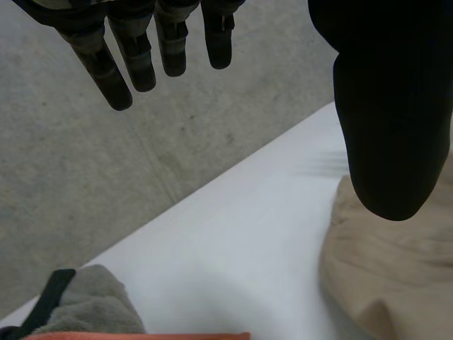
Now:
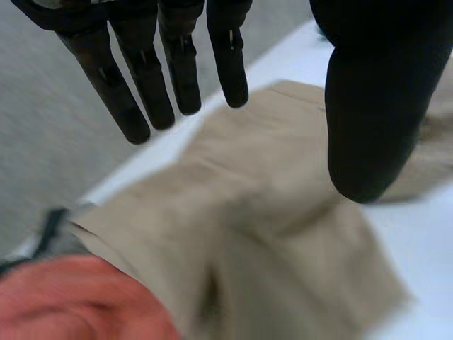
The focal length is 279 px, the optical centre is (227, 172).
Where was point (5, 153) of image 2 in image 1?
[24, 206]
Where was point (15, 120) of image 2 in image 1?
[42, 174]
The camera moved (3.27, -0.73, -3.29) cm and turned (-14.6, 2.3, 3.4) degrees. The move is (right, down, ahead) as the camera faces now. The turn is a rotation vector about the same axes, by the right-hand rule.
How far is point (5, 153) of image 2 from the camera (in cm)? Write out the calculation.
In image 1: (24, 206)
Lens distortion: small
With the camera's turn undone = (24, 206) rotated by (14.6, -2.3, -3.4) degrees = (8, 147)
Disparity in y = 147 − 153 = -6 px, too small to triangulate
Depth ≈ 54.1 cm
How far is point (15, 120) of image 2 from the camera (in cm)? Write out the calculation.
In image 1: (42, 174)
Lens distortion: small
With the camera's turn undone = (42, 174) rotated by (14.6, -2.3, -3.4) degrees = (18, 113)
Disparity in y = 113 − 120 = -7 px, too small to triangulate
Depth ≈ 53.8 cm
